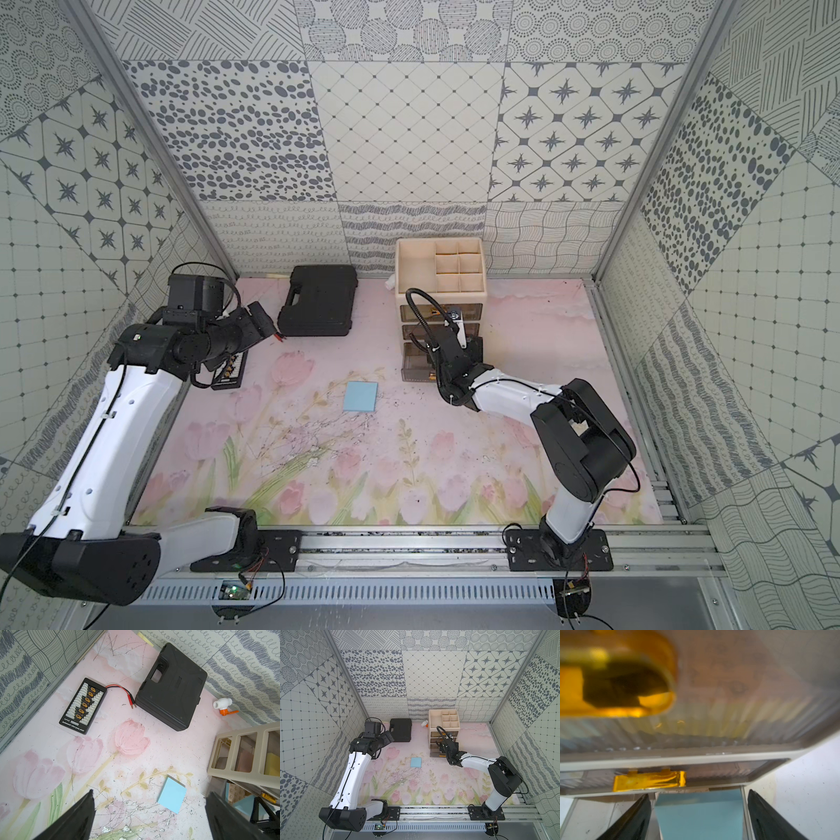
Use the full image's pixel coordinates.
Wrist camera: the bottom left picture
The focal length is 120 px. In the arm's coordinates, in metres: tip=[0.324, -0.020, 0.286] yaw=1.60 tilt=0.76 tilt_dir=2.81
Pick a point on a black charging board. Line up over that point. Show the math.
Black charging board: pixel (83, 705)
Spot straight below the gripper: (121, 772)
Error right in the picture ≈ -0.113 m
Error up in the picture ≈ 0.172 m
Picture right, in the arm's axes = (cos(yaw), sin(yaw)) = (cos(1.60), sin(1.60)) = (-0.029, 1.000)
Picture up, in the arm's axes = (-sin(yaw), cos(yaw)) = (-1.000, -0.029)
Move = error right × picture right + error up × picture up = -0.113 × (-0.029, 1.000) + 0.172 × (-1.000, -0.029) = (-0.169, -0.118) m
Goal = tip + move = (0.324, -0.020) + (-0.169, -0.118) = (0.155, -0.138) m
Distance to move = √((-0.169)² + (-0.118)²) = 0.206 m
Lined up to begin with (within 0.02 m)? 0.206 ≥ 0.02, so no
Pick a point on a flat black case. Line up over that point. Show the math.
Flat black case: pixel (170, 686)
Spot straight below the gripper: (121, 772)
Error right in the picture ≈ 0.132 m
Error up in the picture ≈ 0.243 m
Picture right, in the arm's axes = (cos(yaw), sin(yaw)) = (cos(1.60), sin(1.60)) = (-0.029, 1.000)
Picture up, in the arm's axes = (-sin(yaw), cos(yaw)) = (-1.000, -0.029)
Move = error right × picture right + error up × picture up = 0.132 × (-0.029, 1.000) + 0.243 × (-1.000, -0.029) = (-0.247, 0.125) m
Goal = tip + move = (0.324, -0.020) + (-0.247, 0.125) = (0.077, 0.105) m
Distance to move = √((-0.247)² + 0.125²) = 0.277 m
Lined up to begin with (within 0.02 m)? 0.277 ≥ 0.02, so no
